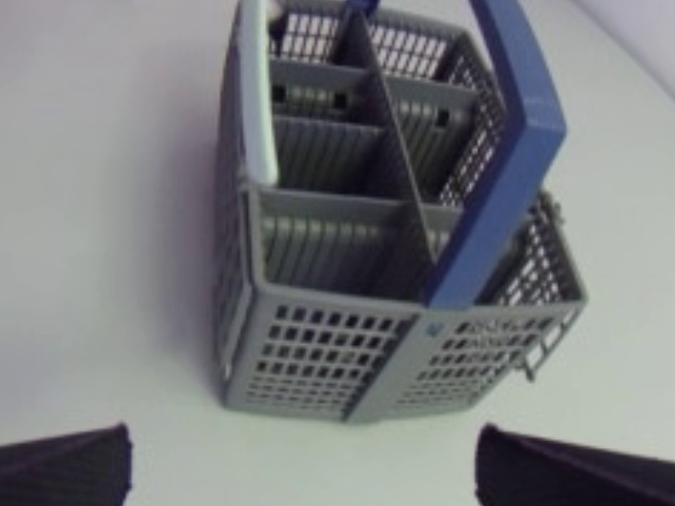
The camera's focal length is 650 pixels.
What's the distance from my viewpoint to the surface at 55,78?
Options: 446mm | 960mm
446mm
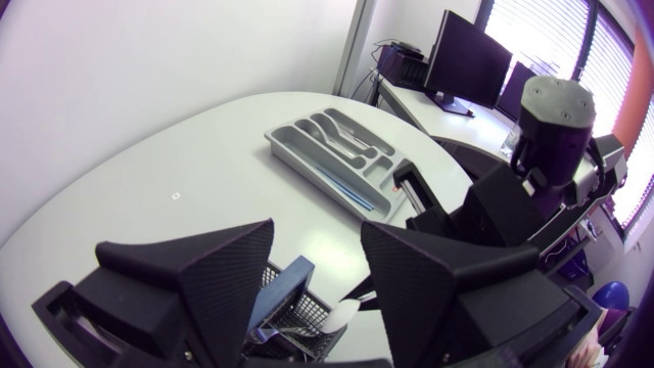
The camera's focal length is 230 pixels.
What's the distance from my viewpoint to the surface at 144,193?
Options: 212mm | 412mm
412mm
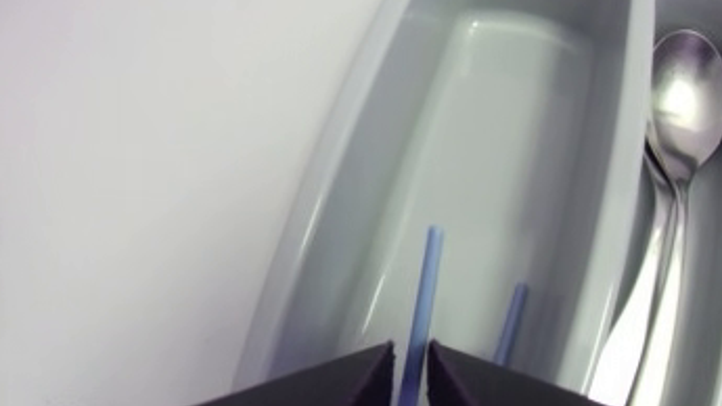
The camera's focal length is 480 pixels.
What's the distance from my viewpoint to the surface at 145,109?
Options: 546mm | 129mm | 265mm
265mm
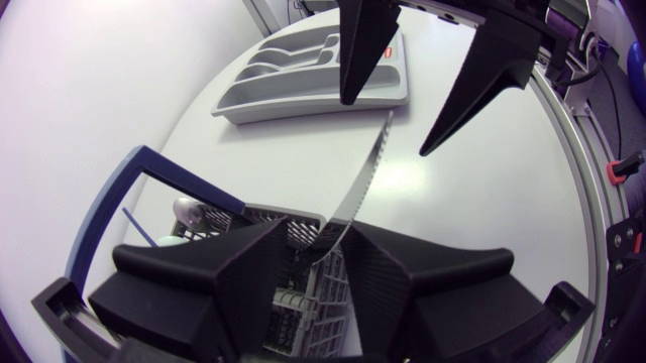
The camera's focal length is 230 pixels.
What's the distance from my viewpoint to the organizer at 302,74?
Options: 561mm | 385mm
385mm
